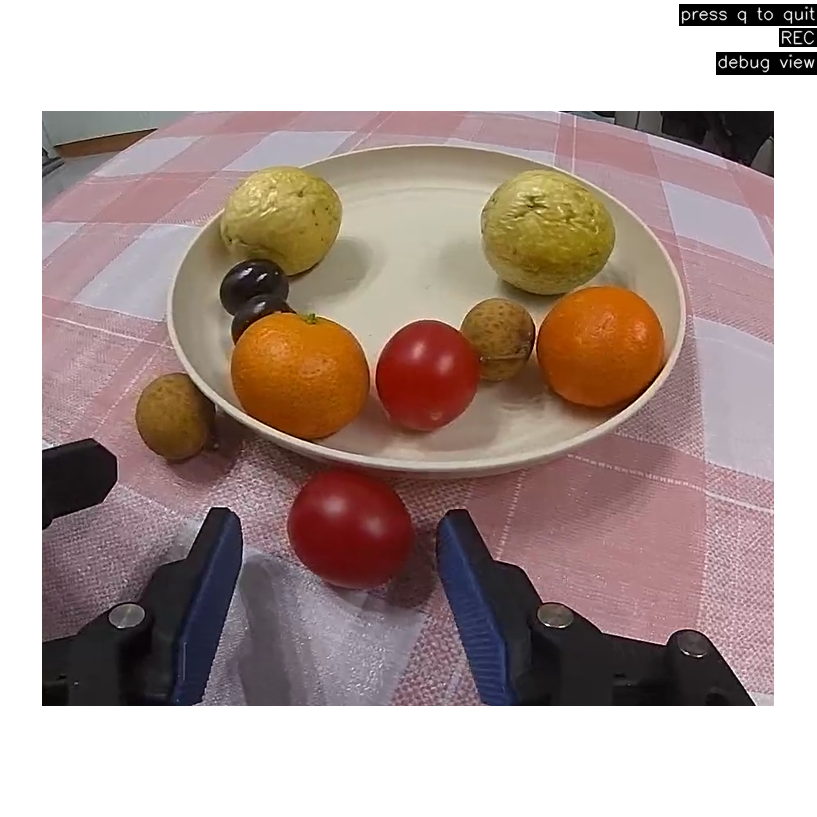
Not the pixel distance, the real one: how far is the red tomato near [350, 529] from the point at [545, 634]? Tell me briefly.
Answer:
The distance is about 2.0 in.
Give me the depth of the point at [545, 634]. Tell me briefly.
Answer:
The depth is 3.1 in.
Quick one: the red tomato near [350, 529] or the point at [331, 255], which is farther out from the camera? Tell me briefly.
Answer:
The farther one is the point at [331, 255].
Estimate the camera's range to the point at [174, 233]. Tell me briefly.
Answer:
9.7 in from the camera.
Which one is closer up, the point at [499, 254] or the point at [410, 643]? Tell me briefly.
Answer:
The point at [410, 643] is closer.
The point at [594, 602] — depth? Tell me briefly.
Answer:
Around 4.7 in.
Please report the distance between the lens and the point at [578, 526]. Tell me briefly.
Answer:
Approximately 5.3 in.
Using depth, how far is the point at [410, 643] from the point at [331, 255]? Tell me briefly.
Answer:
It's about 6.5 in.
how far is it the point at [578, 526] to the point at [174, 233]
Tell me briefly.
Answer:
10.0 in
